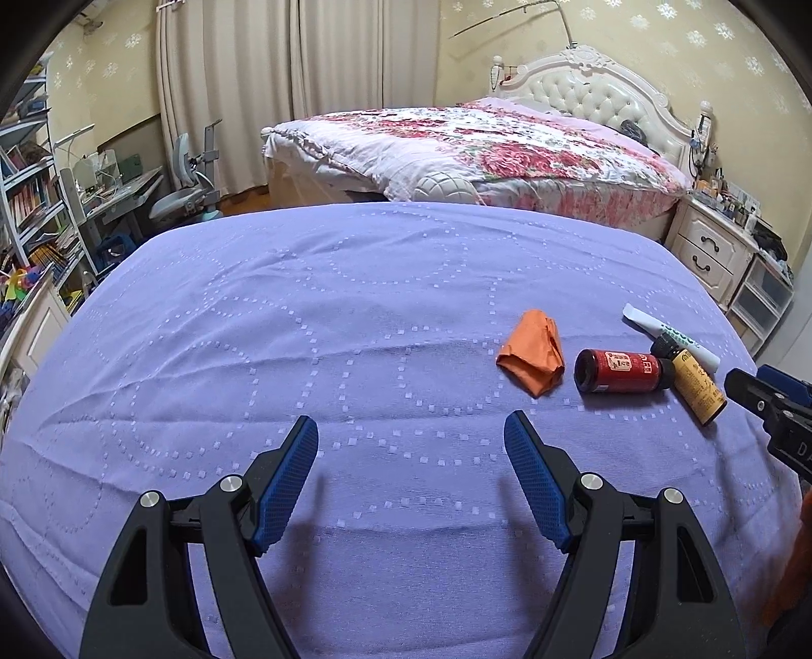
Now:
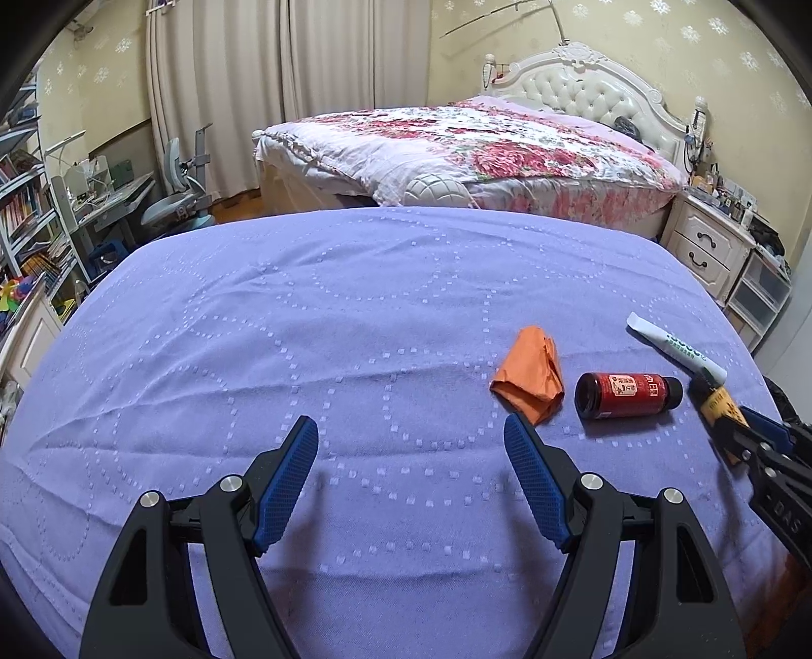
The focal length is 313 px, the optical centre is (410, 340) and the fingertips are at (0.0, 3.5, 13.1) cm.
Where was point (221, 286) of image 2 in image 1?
[240, 270]
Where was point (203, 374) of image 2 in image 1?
[225, 349]
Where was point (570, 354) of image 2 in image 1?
[569, 335]
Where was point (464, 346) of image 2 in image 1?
[472, 325]
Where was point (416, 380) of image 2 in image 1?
[429, 353]
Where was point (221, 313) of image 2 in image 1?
[241, 294]
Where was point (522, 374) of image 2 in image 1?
[525, 349]
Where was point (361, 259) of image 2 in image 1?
[374, 249]
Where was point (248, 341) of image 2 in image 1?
[269, 318]
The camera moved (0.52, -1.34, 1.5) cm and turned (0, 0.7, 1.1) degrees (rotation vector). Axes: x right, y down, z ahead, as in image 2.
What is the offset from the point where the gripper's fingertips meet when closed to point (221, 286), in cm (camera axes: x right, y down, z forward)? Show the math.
Match in image 1: (240, 270)
Lens distortion: too large to triangulate
Depth ≈ 22.5 cm
Right of the camera ≈ -15.9 cm
Down from the camera ≈ -4.6 cm
From the fingertips = (right, down, depth) − fingertips = (-15.9, -4.6, 22.5) − (0.0, 3.5, 13.1) = (-15.9, -8.1, 9.4) cm
Would closing now pinch that exact spot? no
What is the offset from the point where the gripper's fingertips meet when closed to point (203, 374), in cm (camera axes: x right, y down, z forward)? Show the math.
Match in image 1: (225, 349)
Lens distortion: too large to triangulate
Depth ≈ 16.1 cm
Right of the camera ≈ -12.8 cm
Down from the camera ≈ 2.1 cm
From the fingertips = (right, down, depth) − fingertips = (-12.8, 2.1, 16.1) − (0.0, 3.5, 13.1) = (-12.8, -1.4, 3.0) cm
Would closing now pinch that exact spot? no
